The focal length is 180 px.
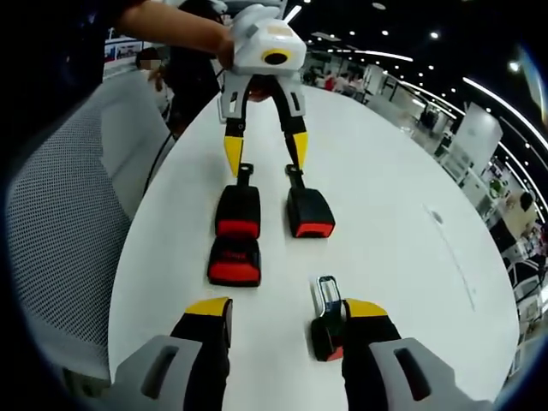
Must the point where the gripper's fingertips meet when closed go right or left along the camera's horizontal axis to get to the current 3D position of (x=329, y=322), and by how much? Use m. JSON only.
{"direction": "right", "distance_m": 0.040}

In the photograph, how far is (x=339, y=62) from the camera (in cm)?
380.1

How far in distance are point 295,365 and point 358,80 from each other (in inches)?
238.20

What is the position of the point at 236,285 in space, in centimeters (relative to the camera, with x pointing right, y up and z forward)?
(-4.2, -7.1, 16.4)

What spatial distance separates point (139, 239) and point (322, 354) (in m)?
0.241

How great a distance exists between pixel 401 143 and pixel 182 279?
3.125ft

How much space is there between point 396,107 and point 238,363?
1.835 m

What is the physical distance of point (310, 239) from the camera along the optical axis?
22.7 cm

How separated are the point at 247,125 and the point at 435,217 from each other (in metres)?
0.548

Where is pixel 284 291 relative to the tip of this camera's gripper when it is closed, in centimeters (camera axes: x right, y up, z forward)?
(0.1, -2.0, 5.1)

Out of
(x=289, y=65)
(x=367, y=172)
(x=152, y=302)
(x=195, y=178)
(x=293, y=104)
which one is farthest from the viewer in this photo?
(x=367, y=172)

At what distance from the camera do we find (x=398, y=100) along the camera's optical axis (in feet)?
12.423

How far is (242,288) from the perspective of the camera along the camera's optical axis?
0.561 ft

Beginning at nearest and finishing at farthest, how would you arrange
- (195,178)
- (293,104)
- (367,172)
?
(293,104)
(195,178)
(367,172)

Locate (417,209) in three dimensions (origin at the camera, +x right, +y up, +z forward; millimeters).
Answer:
(319, 8, 334)

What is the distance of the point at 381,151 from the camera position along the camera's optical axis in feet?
1.680

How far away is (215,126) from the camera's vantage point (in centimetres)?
41.3

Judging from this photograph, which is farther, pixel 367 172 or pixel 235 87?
pixel 367 172

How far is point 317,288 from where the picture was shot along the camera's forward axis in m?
0.184

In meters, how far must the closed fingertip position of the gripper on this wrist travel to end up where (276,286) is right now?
0.056

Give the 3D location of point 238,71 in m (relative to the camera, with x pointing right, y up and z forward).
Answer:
(-0.047, 0.162, 0.158)

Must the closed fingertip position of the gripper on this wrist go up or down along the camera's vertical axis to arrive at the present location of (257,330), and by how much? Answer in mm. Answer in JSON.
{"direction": "down", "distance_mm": 49}

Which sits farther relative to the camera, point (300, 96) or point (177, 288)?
point (300, 96)

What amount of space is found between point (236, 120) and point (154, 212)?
16.4cm

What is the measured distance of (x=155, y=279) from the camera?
0.152 m

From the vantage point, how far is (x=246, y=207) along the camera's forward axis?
202mm

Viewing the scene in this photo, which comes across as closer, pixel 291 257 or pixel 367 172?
pixel 291 257
